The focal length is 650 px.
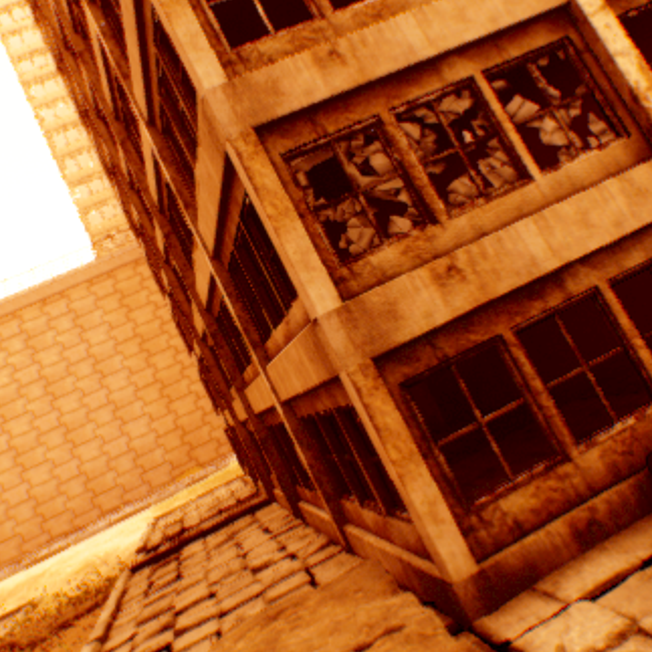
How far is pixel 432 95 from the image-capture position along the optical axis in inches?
324

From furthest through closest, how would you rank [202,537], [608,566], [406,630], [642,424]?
[202,537] → [642,424] → [608,566] → [406,630]

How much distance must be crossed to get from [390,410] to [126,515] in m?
35.5

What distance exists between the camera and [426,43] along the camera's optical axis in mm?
8134

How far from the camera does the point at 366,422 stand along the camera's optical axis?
7.29 metres

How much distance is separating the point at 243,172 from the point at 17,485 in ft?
155

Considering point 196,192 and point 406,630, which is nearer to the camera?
point 406,630

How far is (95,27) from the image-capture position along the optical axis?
41.5 feet

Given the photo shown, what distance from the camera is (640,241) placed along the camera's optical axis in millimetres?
8360

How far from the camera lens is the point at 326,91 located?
773cm

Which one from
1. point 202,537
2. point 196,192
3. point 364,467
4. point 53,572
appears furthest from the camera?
point 53,572

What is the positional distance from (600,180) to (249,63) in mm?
4584

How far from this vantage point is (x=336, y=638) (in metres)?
6.58

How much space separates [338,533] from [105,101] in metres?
13.1

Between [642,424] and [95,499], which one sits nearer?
[642,424]

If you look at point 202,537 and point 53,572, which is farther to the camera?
point 53,572

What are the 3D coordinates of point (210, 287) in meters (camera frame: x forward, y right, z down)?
(14.45, -2.68, -0.89)

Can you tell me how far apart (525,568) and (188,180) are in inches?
337

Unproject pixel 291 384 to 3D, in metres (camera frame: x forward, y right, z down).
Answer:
(10.26, -0.60, 0.91)

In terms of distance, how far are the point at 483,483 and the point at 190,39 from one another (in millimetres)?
7503

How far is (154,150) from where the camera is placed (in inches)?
492

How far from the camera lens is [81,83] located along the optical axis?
22418 mm

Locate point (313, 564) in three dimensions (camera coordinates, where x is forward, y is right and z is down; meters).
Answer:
(11.67, -0.29, 4.17)
